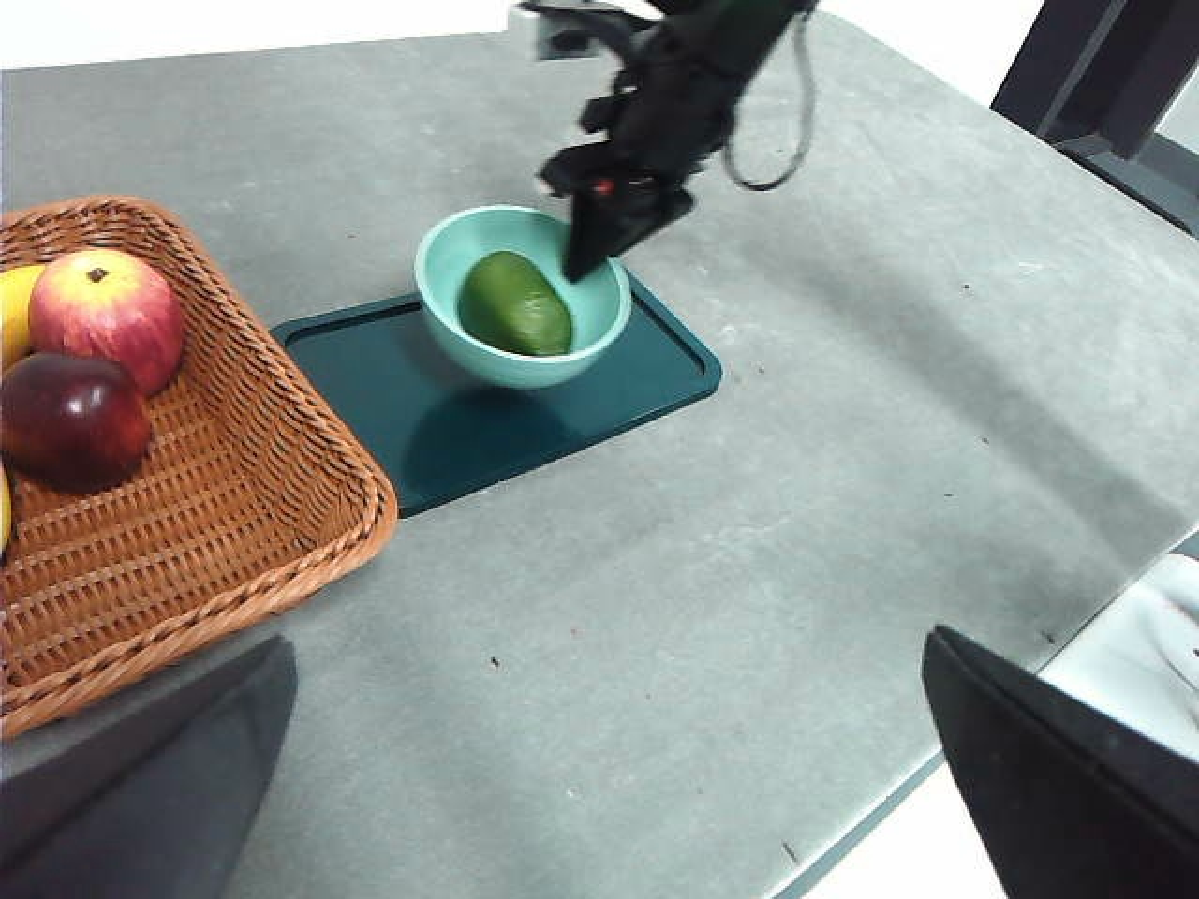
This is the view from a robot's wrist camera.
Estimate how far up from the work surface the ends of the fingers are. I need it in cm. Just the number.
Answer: 26.9
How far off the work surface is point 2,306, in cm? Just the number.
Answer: 5.3
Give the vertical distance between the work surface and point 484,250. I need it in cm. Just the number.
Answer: 6.5
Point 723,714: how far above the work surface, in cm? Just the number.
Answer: 0.0
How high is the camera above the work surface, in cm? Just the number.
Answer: 37.7
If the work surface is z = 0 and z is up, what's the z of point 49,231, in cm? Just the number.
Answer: 5.6
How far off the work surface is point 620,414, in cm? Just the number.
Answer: 0.0
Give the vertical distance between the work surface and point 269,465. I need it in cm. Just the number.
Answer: 2.5
